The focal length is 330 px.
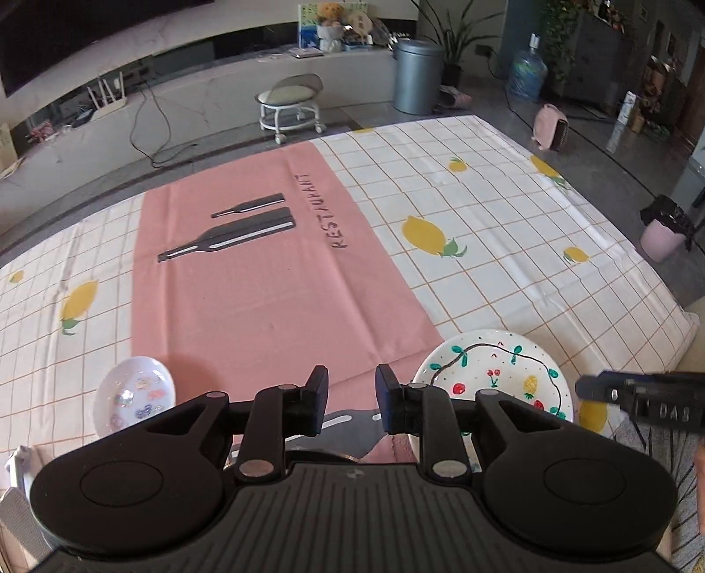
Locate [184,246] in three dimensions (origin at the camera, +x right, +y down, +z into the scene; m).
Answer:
(-0.209, -0.059, 0.367)

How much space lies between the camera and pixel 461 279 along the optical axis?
34.7cm

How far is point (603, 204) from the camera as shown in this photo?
3.918 feet

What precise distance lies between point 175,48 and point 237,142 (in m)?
0.709

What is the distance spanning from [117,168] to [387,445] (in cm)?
177.1

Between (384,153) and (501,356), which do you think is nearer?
(501,356)

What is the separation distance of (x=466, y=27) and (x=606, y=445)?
2278mm

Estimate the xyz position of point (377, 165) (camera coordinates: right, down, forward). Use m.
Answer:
(0.036, -0.197, 0.478)

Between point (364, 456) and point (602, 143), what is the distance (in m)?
2.665

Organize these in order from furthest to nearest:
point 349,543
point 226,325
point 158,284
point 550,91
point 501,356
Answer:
point 550,91 → point 158,284 → point 226,325 → point 501,356 → point 349,543

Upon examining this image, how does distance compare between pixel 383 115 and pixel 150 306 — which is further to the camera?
pixel 383 115

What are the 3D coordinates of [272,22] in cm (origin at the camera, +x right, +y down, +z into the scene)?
(-43.1, -144.0, 126.3)

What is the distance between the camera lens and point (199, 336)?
0.296m

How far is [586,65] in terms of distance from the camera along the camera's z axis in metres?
1.752

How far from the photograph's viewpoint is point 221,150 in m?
1.310

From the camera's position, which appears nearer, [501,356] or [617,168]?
[501,356]

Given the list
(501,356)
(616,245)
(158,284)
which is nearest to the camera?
(501,356)

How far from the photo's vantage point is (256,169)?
47.0 centimetres

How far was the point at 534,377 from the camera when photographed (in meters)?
0.252

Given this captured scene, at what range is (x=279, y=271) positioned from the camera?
0.346m

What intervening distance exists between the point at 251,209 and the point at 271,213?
31mm

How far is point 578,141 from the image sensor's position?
163.9 cm

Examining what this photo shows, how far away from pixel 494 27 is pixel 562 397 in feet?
8.491
